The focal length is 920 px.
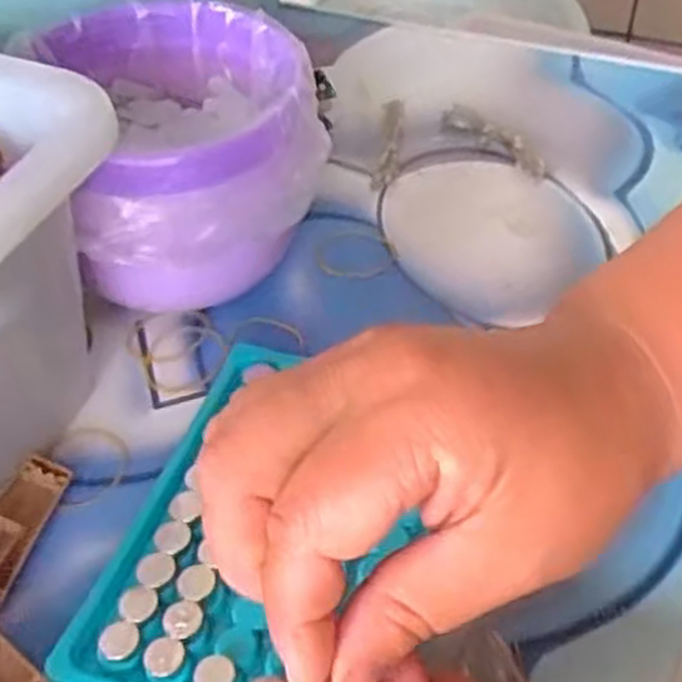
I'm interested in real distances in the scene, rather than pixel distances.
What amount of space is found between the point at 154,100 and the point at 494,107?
7.01 inches

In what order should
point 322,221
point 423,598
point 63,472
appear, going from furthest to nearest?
point 322,221, point 63,472, point 423,598

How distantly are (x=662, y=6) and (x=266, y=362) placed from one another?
1.107 metres

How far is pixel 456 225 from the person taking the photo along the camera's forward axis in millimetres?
411

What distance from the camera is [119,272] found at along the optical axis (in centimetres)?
32.2

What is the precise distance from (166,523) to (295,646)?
96 millimetres

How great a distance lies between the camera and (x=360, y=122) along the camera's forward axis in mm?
452

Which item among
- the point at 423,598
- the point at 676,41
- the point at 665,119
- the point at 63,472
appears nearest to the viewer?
the point at 423,598

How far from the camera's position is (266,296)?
1.222 feet

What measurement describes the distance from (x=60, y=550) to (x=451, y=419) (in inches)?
6.30

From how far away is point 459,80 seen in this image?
48.9 centimetres

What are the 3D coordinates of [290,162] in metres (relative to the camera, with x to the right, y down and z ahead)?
(-0.018, -0.064, 0.326)

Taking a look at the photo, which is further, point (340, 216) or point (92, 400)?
point (340, 216)

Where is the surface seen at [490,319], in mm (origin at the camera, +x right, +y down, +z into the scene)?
(60, -9, 363)

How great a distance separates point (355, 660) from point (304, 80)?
8.11 inches

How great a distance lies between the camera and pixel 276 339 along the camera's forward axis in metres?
0.348

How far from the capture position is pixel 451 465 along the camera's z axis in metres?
0.196

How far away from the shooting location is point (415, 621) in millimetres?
210

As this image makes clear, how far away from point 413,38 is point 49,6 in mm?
231

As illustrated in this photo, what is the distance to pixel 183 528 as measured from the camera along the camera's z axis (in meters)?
0.285

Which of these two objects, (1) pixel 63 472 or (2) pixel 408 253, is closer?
(1) pixel 63 472

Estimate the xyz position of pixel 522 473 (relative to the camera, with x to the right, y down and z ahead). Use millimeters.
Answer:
(40, 29, 201)

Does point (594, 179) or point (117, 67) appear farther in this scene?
point (594, 179)
